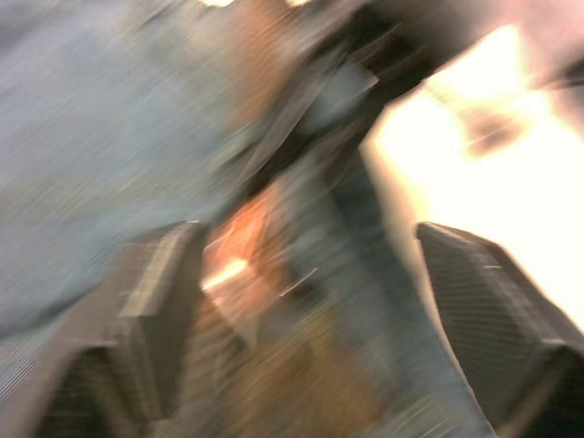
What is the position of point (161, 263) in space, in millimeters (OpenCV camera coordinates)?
(-25, 9, 69)

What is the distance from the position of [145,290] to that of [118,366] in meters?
0.013

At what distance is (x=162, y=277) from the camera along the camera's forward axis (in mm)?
67

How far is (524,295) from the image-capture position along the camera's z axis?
66 mm

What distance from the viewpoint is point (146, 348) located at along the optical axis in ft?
0.198

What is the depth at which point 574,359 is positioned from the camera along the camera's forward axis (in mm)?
56

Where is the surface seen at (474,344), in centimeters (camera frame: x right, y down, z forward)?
(3.9, 2.7, 7.5)

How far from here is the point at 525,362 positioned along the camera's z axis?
0.062m

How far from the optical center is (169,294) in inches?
2.66

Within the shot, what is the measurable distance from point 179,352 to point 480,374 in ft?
0.206

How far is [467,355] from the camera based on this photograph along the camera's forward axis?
7.9 cm

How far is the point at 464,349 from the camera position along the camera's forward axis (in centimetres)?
8.0

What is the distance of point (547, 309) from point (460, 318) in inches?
0.82

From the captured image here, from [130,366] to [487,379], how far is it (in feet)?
0.222

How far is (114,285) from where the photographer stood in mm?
65

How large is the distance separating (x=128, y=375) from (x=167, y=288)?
0.051 feet

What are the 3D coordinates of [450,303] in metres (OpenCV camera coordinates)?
(0.039, 0.021, 0.087)
